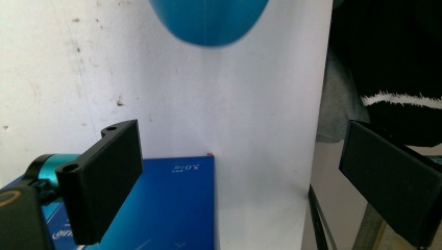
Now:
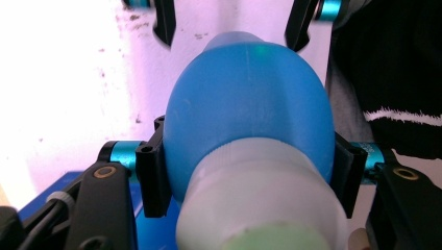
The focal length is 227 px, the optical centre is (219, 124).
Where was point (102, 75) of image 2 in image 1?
[78, 50]
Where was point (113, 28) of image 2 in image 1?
out of view
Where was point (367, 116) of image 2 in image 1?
[365, 100]
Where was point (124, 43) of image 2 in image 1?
[102, 12]
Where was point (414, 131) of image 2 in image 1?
[413, 115]
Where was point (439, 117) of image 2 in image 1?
[440, 99]
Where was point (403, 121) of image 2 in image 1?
[403, 104]
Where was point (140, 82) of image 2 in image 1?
[121, 59]
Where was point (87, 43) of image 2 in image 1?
[58, 11]
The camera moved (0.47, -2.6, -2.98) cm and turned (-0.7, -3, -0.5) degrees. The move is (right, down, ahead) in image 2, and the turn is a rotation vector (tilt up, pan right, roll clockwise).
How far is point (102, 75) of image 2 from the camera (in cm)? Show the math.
In image 1: (78, 50)
Lens distortion: small
Without the rotation = (78, 50) rotated by (0.7, 3, 0.5) degrees = (94, 48)
Shift in y = 48 - 75 = -27 px
Pixels from centre = 48 - 124 = -76 px
Depth = (focal length * move down - pixels from centre * move ahead) / shift = (227 * (-2.6) - (-76) * (-2.98)) / (-27) = (-590.2 - 226.48) / (-27) = -816.68 / (-27) = 30.2 cm
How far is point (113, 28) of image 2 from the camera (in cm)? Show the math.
In image 1: out of view, so can't triangulate
Depth ≈ 27.7 cm
